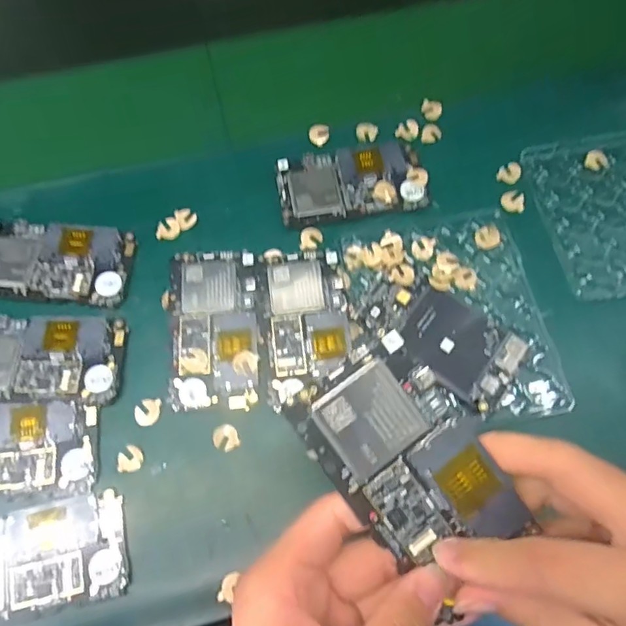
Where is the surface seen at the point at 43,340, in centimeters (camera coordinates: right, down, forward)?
(-20.2, 2.1, 38.4)

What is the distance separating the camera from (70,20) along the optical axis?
3.548 feet

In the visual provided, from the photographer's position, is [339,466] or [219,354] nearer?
[339,466]

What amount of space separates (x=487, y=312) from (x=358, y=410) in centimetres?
20.1

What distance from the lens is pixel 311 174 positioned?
439mm

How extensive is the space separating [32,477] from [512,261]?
0.39m

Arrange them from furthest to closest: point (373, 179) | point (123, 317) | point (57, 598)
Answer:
point (373, 179) → point (123, 317) → point (57, 598)

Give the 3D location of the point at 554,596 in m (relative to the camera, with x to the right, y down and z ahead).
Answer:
(0.093, 0.110, 0.199)

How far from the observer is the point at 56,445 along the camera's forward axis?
0.36 m

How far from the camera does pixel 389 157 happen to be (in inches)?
17.64

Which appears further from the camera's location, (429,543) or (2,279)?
(2,279)

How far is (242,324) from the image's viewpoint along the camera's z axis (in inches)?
15.45

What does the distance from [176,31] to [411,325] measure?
107.0 cm

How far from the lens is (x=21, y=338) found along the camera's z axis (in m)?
0.38

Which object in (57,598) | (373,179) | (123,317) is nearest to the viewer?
(57,598)

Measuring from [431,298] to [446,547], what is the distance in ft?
0.67

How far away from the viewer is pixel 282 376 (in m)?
0.38

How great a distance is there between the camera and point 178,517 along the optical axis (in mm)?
350

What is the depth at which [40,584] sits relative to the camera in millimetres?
330

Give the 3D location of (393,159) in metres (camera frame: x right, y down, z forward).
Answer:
(0.070, -0.134, 0.447)

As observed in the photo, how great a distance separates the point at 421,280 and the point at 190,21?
3.373 ft

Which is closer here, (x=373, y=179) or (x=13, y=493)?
(x=13, y=493)

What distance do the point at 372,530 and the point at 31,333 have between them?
0.29m
